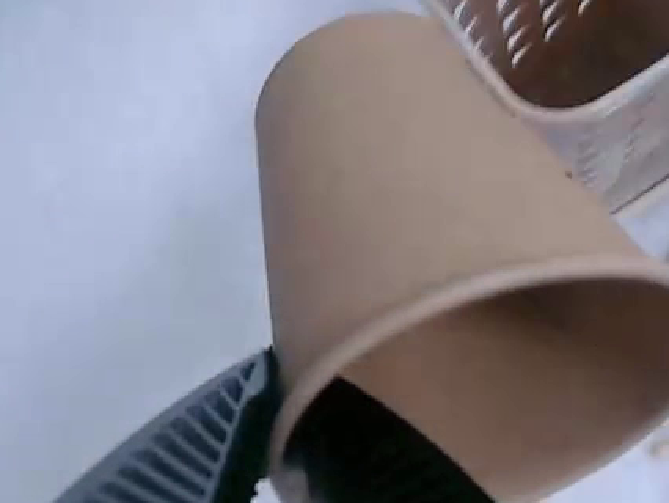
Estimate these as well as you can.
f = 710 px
Query: the spot at (162, 312) or the spot at (617, 201) nearer to camera
Result: spot at (617, 201)
Query: whats closer to the camera the spot at (41, 447) or the spot at (588, 40)
Result: spot at (588, 40)
Query: Range to the spot at (179, 120)? Give it in meters. Roughly is fine.
Result: 0.38
Query: please estimate depth for the spot at (154, 184)
Give it in meters. Roughly is fine.
Result: 0.38
Query: From where this photo was taken, how far away is the spot at (193, 187)? Give it in meters. Roughly is fine.
Result: 0.37
Query: Determine the distance from the spot at (154, 184) to the spot at (179, 120). Give it in meters. Roughly is fine.
Result: 0.04
